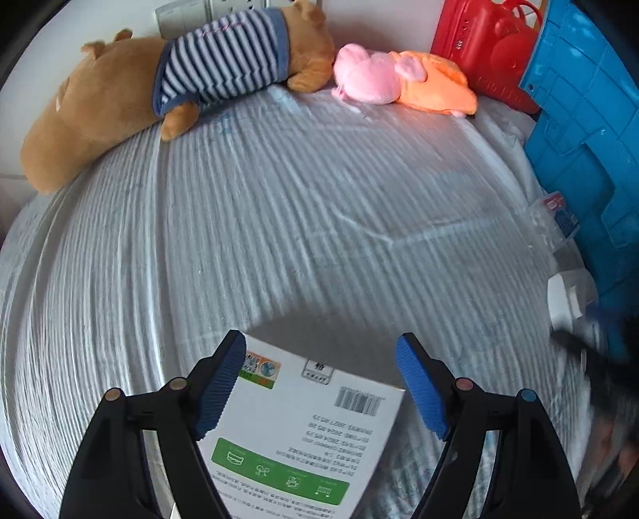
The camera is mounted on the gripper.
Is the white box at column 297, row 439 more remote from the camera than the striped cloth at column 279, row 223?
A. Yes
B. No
B.
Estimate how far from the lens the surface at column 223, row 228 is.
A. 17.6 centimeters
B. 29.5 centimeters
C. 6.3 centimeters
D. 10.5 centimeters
A.
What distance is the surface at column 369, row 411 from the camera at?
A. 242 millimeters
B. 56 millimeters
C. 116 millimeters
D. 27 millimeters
C.
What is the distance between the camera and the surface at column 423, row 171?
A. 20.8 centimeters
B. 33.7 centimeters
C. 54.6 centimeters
A.
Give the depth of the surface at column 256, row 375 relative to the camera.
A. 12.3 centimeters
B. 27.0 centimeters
A.
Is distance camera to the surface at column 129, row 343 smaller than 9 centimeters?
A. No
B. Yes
A.
